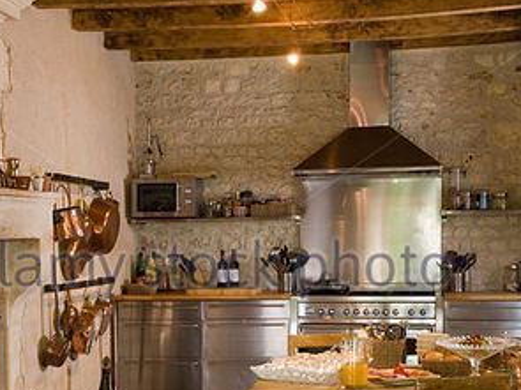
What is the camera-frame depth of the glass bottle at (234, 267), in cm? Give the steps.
Opposite edges: (233, 249), (234, 286)
Real size across the view: about 34.0 cm
Apparent size = sqrt((234 - 233)^2 + (286 - 249)^2) = 37 px
Focal length: about 870 px
Distance from the camera = focal length * real size / apparent size = 870 * 34.0 / 37 = 799.5 cm
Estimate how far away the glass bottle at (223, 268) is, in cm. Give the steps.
Opposite edges: (222, 249), (222, 287)
Real size across the view: about 34.3 cm
Apparent size = 287 - 249 = 38 px
Distance from the camera = focal length * real size / apparent size = 870 * 34.3 / 38 = 785.3 cm
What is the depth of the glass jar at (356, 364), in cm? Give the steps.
Opposite edges: (354, 334), (354, 388)
Real size across the view: about 21.7 cm
Apparent size = 388 - 334 = 54 px
Distance from the camera = focal length * real size / apparent size = 870 * 21.7 / 54 = 349.6 cm
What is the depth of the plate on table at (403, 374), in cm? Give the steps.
Opposite edges: (368, 376), (439, 376)
Real size across the view: about 30.6 cm
Apparent size = 439 - 368 = 71 px
Distance from the camera = focal length * real size / apparent size = 870 * 30.6 / 71 = 375.0 cm
